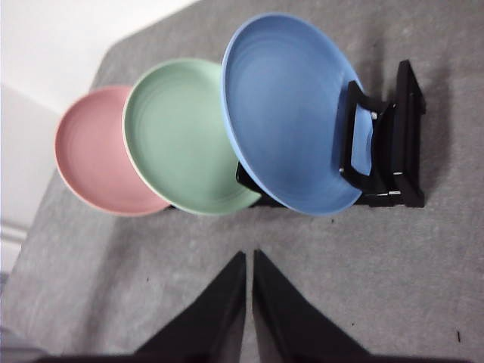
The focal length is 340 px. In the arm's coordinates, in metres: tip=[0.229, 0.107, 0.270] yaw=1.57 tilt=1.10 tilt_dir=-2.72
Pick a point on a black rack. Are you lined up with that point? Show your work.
Black rack: pixel (401, 183)
Spot straight below the gripper: (431, 346)
Offset right in the picture: about 0.024 m (measured in the arm's xy plane; from this camera angle, the point appears left of the landing spot)
Offset up in the picture: about 0.117 m
Picture right, in the arm's axes = (cos(yaw), sin(yaw)) = (cos(1.57), sin(1.57)) = (0.001, 1.000)
Picture up, in the arm's axes = (-sin(yaw), cos(yaw)) = (-1.000, 0.001)
Move = offset right * picture right + offset up * picture up = 0.024 * (0.001, 1.000) + 0.117 * (-1.000, 0.001) = (-0.117, 0.024) m
Goal = tip + move = (0.229, 0.107) + (-0.117, 0.024) = (0.112, 0.131) m
Length of the move = sqrt((-0.117)^2 + 0.024^2) = 0.119 m
Lined up (within 0.02 m)? 0.119 >= 0.02, so no
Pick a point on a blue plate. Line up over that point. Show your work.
Blue plate: pixel (286, 76)
Spot straight below the gripper: (431, 346)
Offset right in the picture: about -0.039 m
Offset up in the picture: about 0.233 m
Picture right, in the arm's axes = (cos(yaw), sin(yaw)) = (cos(1.57), sin(1.57)) = (0.001, 1.000)
Picture up, in the arm's axes = (-sin(yaw), cos(yaw)) = (-1.000, 0.001)
Move = offset right * picture right + offset up * picture up = -0.039 * (0.001, 1.000) + 0.233 * (-1.000, 0.001) = (-0.233, -0.039) m
Goal = tip + move = (0.229, 0.107) + (-0.233, -0.039) = (-0.004, 0.068) m
Length of the move = sqrt((-0.233)^2 + (-0.039)^2) = 0.236 m
Lined up before moving (within 0.02 m)? 0.236 >= 0.02, so no
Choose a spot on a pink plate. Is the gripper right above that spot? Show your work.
Pink plate: pixel (96, 169)
Spot straight below the gripper: (431, 346)
Offset right in the picture: about -0.346 m
Offset up in the picture: about 0.236 m
Picture right, in the arm's axes = (cos(yaw), sin(yaw)) = (cos(1.57), sin(1.57)) = (0.001, 1.000)
Picture up, in the arm's axes = (-sin(yaw), cos(yaw)) = (-1.000, 0.001)
Move = offset right * picture right + offset up * picture up = -0.346 * (0.001, 1.000) + 0.236 * (-1.000, 0.001) = (-0.236, -0.346) m
Goal = tip + move = (0.229, 0.107) + (-0.236, -0.346) = (-0.007, -0.239) m
Length of the move = sqrt((-0.236)^2 + (-0.346)^2) = 0.419 m
Lined up (within 0.02 m)? 0.419 >= 0.02, so no
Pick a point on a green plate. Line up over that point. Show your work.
Green plate: pixel (178, 147)
Spot straight below the gripper: (431, 346)
Offset right in the picture: about -0.193 m
Offset up in the picture: about 0.215 m
Picture right, in the arm's axes = (cos(yaw), sin(yaw)) = (cos(1.57), sin(1.57)) = (0.001, 1.000)
Picture up, in the arm's axes = (-sin(yaw), cos(yaw)) = (-1.000, 0.001)
Move = offset right * picture right + offset up * picture up = -0.193 * (0.001, 1.000) + 0.215 * (-1.000, 0.001) = (-0.215, -0.193) m
Goal = tip + move = (0.229, 0.107) + (-0.215, -0.193) = (0.014, -0.086) m
Length of the move = sqrt((-0.215)^2 + (-0.193)^2) = 0.289 m
Lined up before moving (within 0.02 m)? 0.289 >= 0.02, so no
